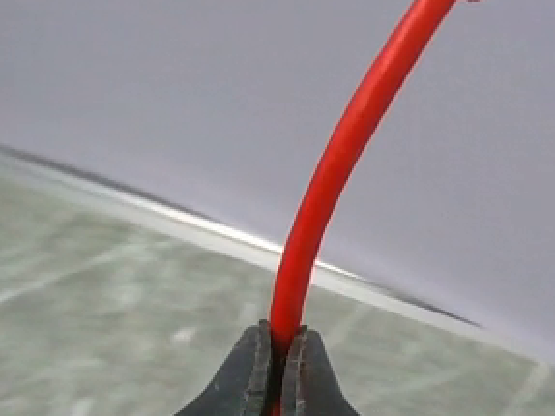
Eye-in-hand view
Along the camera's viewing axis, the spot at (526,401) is 0.564 meters out.
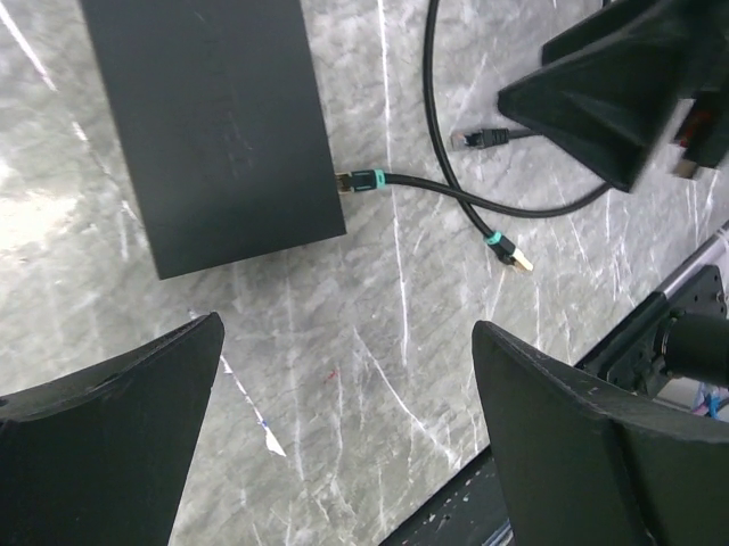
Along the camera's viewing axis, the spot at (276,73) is 0.223 meters out.
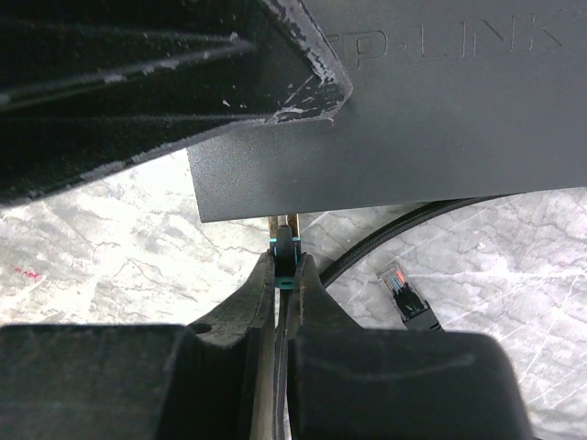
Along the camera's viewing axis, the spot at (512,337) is 0.166 meters out.
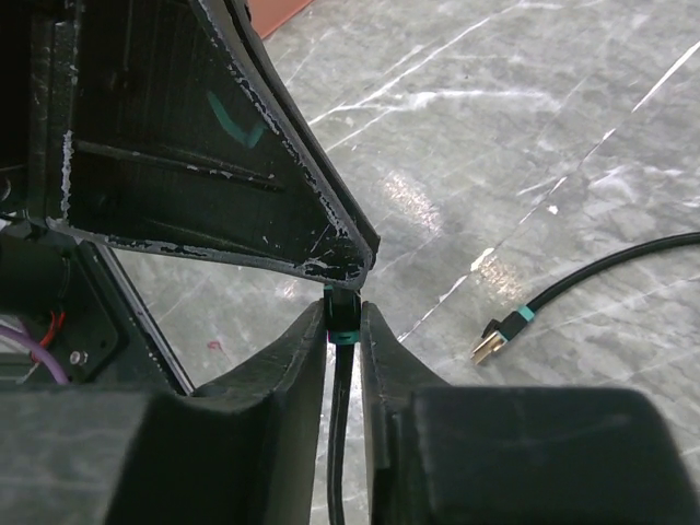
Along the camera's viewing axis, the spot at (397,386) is 0.079 meters out.
